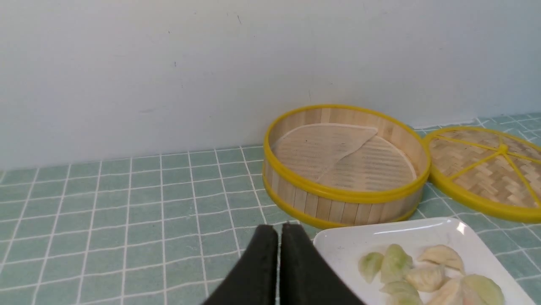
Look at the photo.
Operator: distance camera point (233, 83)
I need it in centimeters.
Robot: 65 centimeters
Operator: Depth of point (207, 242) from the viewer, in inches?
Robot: 20 inches
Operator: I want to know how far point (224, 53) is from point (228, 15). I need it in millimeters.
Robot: 59 millimeters
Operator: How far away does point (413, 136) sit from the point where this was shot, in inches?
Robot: 25 inches
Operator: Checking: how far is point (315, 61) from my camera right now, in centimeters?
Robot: 67 centimeters
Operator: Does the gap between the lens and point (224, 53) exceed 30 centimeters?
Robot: yes
